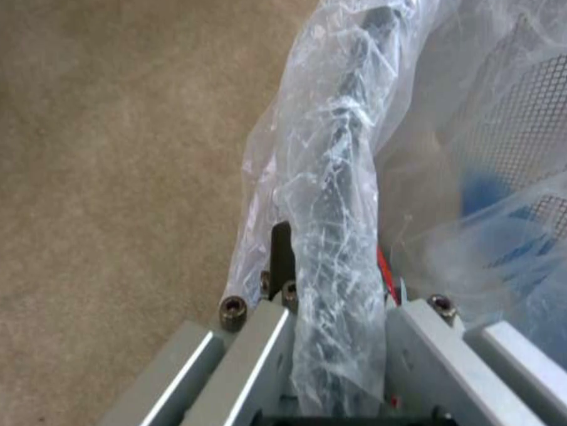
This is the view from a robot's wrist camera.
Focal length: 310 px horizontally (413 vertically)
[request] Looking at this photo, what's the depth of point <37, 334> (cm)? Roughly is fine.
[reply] I'd say 38cm.
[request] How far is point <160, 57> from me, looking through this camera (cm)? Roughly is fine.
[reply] 58cm or so.
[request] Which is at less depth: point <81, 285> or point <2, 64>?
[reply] Point <81, 285> is closer.
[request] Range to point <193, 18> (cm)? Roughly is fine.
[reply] Its depth is about 64cm.
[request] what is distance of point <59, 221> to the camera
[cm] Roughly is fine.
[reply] Roughly 43cm from the viewpoint.
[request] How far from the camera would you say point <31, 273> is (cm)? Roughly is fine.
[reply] 40cm.
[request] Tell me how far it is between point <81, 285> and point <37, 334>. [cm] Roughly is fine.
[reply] The distance is about 6cm.
